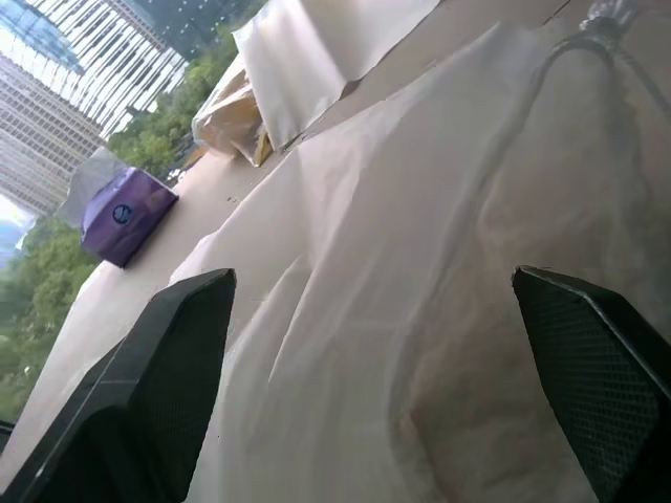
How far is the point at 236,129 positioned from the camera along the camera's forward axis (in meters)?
0.410

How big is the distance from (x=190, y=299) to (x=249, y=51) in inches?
13.57

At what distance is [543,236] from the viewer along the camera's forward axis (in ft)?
0.423

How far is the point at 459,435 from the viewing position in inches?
4.46

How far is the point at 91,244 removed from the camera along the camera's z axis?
1.496 feet

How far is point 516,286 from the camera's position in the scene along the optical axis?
3.94 inches

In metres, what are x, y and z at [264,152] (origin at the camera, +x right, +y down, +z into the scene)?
(-0.061, -0.087, 0.360)

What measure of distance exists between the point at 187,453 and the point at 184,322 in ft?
0.074

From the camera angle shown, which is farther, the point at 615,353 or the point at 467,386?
the point at 467,386

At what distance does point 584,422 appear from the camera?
0.235 ft

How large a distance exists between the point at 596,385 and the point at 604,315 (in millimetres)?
12

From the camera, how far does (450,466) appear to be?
0.361 ft

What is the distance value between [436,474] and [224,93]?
1.269ft

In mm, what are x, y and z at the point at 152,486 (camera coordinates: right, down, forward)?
(-27, 35, 60)

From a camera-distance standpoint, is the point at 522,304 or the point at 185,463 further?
the point at 522,304

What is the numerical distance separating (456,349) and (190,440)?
8.4cm

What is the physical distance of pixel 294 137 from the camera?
13.59 inches

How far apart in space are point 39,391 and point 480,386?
500 millimetres

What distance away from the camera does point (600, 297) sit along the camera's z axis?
0.239ft

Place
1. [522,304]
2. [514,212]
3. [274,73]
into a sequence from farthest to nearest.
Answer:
[274,73] → [514,212] → [522,304]

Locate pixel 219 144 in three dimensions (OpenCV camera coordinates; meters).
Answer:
(-0.122, -0.115, 0.436)

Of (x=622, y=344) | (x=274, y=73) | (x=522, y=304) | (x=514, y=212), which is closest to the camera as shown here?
(x=622, y=344)

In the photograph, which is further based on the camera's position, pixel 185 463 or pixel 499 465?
pixel 499 465
